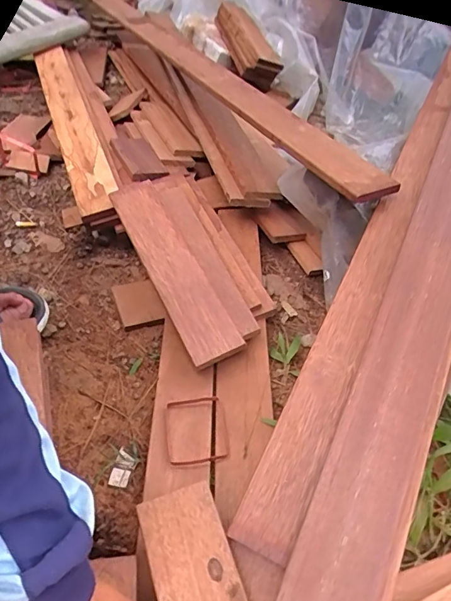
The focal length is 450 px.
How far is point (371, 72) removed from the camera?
103.8 cm

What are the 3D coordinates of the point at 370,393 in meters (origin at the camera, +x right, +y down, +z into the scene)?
(0.128, 0.082, 0.396)

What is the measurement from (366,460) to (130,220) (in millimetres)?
439

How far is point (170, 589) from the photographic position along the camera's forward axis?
1.149 ft

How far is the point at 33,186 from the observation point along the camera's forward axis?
0.804 meters

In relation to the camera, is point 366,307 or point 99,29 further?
point 99,29

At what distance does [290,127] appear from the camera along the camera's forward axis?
2.104ft

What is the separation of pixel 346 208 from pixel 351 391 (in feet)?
0.924

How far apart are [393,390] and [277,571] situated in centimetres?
18.0

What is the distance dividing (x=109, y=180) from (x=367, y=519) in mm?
593

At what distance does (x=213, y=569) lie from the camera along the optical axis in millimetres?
361

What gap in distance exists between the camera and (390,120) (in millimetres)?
957

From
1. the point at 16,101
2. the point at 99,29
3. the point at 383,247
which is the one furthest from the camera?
the point at 99,29

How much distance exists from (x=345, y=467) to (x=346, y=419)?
1.61 inches

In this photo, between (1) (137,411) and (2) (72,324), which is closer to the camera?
(1) (137,411)

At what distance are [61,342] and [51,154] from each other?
1.406ft

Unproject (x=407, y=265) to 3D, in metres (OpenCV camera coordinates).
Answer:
(0.193, -0.037, 0.475)

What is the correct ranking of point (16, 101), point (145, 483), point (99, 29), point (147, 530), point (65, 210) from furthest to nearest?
point (99, 29), point (16, 101), point (65, 210), point (145, 483), point (147, 530)

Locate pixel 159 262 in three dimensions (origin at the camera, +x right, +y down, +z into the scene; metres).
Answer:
(-0.087, -0.051, 0.597)

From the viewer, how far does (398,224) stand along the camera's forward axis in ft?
1.712

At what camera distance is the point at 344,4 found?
1.090m

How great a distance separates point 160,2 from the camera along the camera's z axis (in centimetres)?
132.3

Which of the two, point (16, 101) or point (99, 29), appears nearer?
point (16, 101)
